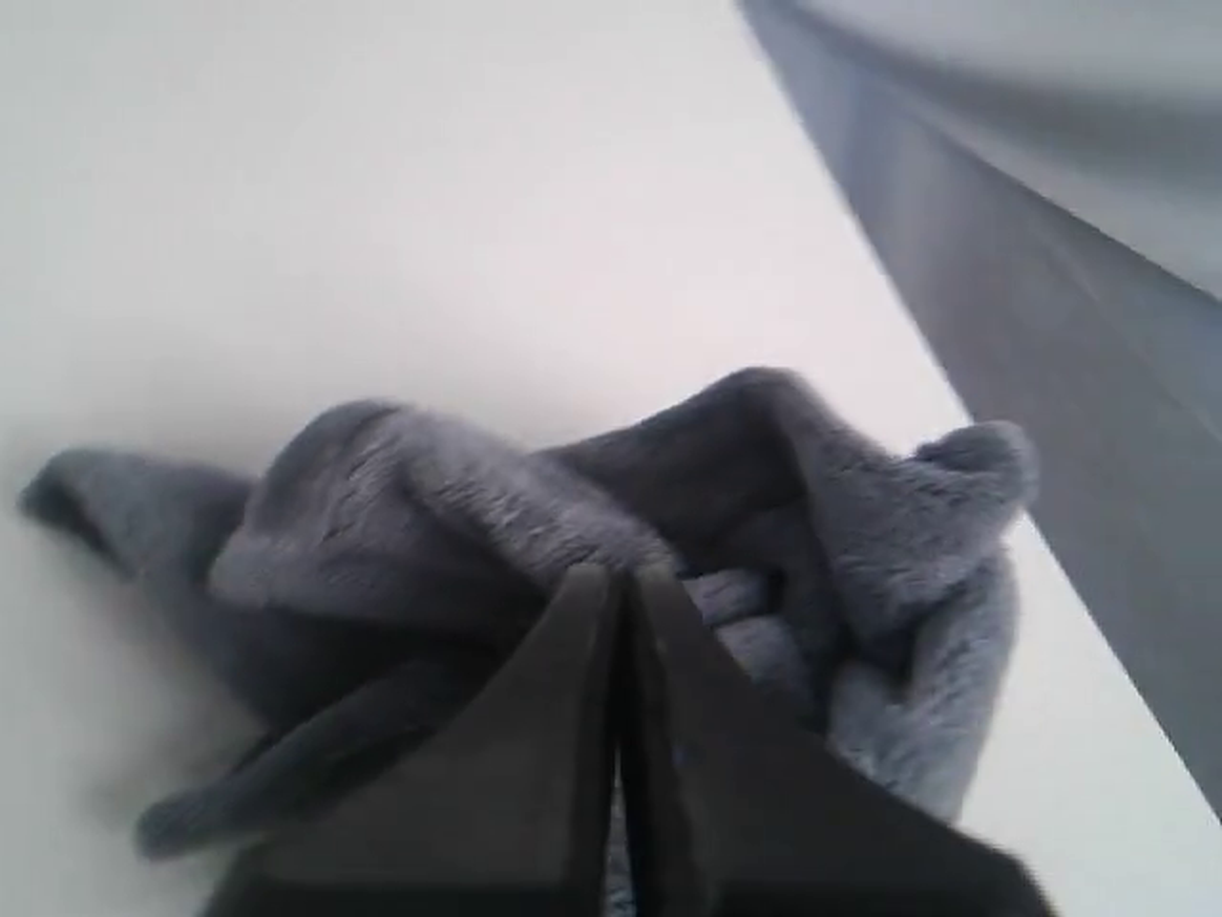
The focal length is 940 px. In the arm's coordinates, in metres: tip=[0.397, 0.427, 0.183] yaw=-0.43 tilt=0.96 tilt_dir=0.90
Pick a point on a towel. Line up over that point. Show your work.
Towel: pixel (764, 478)
Going straight down, the gripper lands at: (380, 872)
Offset right in the picture: about 0.074 m
Offset up in the picture: about 0.088 m
Picture right, in the arm's axes = (cos(yaw), sin(yaw)) = (cos(-0.43), sin(-0.43)) = (0.909, -0.417)
Picture up, in the arm's axes = (-sin(yaw), cos(yaw)) = (0.417, 0.909)
Move = offset right * picture right + offset up * picture up = 0.074 * (0.909, -0.417) + 0.088 * (0.417, 0.909) = (0.104, 0.049) m
New position = tip + move = (0.397, 0.427) + (0.104, 0.049) = (0.501, 0.476) m
Distance to move = sqrt(0.104^2 + 0.049^2) = 0.115 m
Lined up before the move (within 0.02 m)? 0.115 >= 0.02, so no
